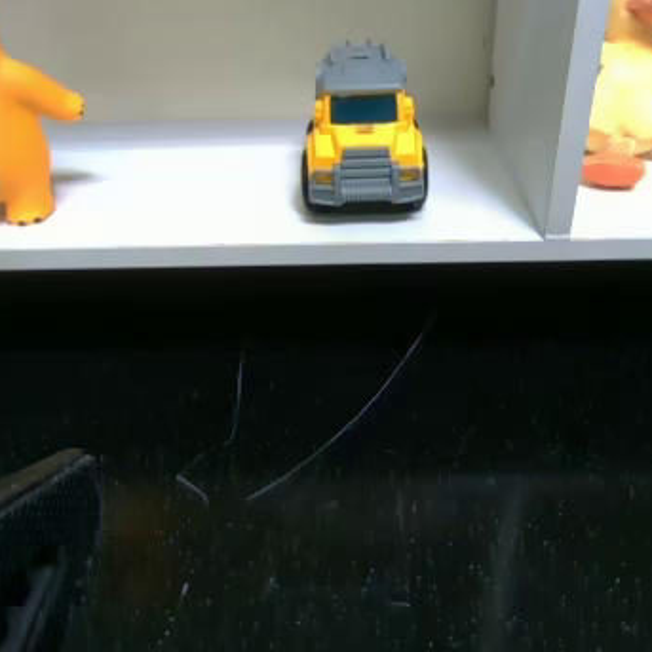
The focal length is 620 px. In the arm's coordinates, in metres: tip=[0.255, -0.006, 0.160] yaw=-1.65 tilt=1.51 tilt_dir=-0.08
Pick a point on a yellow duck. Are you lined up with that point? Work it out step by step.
Yellow duck: at (639, 82)
Where the gripper would land if lowered straight down: below the image
Gap right in the image ~ 0.134 m
Gap up in the image ~ 0.299 m
Image right, in the arm's axes = (cos(yaw), sin(yaw)) = (cos(-1.65), sin(-1.65)) = (-0.079, -0.997)
Image up, in the arm's axes = (-sin(yaw), cos(yaw)) = (0.997, -0.079)
Move = gap right * image right + gap up * image up = 0.134 * (-0.079, -0.997) + 0.299 * (0.997, -0.079) = (0.288, -0.157) m
New position = tip + move = (0.255, -0.006) + (0.288, -0.157) = (0.543, -0.163) m
Distance to move = sqrt(0.288**2 + (-0.157)**2) = 0.328 m
Lined up (within 0.02 m)? 0.328 >= 0.02, so no
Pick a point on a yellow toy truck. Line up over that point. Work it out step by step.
Yellow toy truck: at (365, 151)
Where the gripper would land if lowered straight down: below the image
Gap right in the image ~ -0.012 m
Gap up in the image ~ 0.220 m
Image right, in the arm's axes = (cos(yaw), sin(yaw)) = (cos(-1.65), sin(-1.65)) = (-0.079, -0.997)
Image up, in the arm's axes = (-sin(yaw), cos(yaw)) = (0.997, -0.079)
Move = gap right * image right + gap up * image up = -0.012 * (-0.079, -0.997) + 0.220 * (0.997, -0.079) = (0.220, -0.005) m
New position = tip + move = (0.255, -0.006) + (0.220, -0.005) = (0.475, -0.011) m
Distance to move = sqrt(0.220**2 + (-0.005)**2) = 0.220 m
Already lined up (within 0.02 m)? 0.220 >= 0.02, so no
